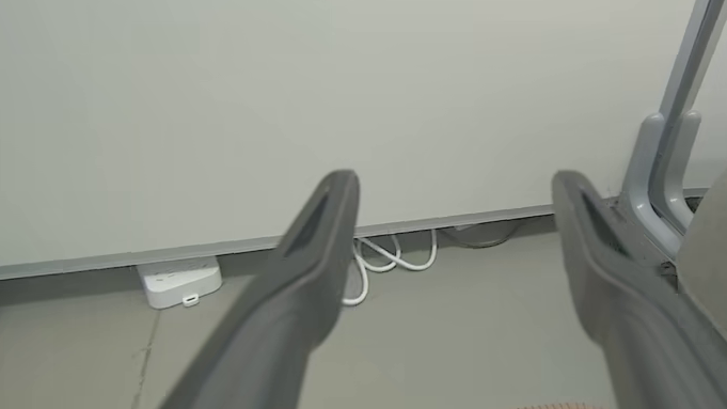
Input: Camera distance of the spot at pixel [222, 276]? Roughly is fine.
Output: Around 81 cm.
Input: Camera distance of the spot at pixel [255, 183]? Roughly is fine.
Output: Around 70 cm.
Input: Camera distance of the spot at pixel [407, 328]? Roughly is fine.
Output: Around 73 cm.
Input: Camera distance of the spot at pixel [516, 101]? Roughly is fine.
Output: Around 69 cm.
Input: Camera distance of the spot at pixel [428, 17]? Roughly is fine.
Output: Around 60 cm.
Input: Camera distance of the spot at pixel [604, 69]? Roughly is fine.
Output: Around 68 cm.
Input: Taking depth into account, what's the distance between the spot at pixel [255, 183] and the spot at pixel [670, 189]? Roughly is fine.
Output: Around 67 cm.
